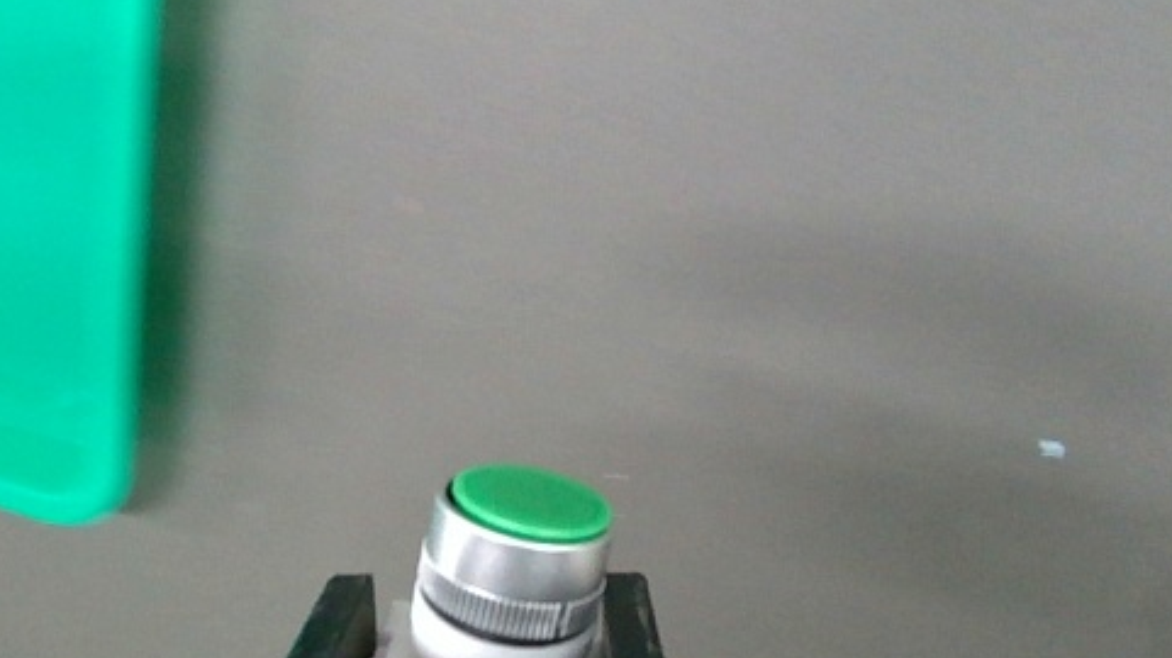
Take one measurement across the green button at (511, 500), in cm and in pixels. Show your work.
True span ≈ 2.4 cm
Endpoints: (453, 491), (609, 517)
Span in the image = √((609 − 453)² + (517 − 491)²) = 158 px
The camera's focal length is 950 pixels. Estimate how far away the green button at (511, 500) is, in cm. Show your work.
Distance = focal length × true span / span in the image = 950 × 2.4 / 158 = 14.4 cm
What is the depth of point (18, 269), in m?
0.399
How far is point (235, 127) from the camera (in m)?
0.360
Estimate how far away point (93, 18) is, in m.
0.356
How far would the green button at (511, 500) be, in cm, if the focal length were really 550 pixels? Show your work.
Distance = focal length × true span / span in the image = 550 × 2.4 / 158 = 8.4 cm
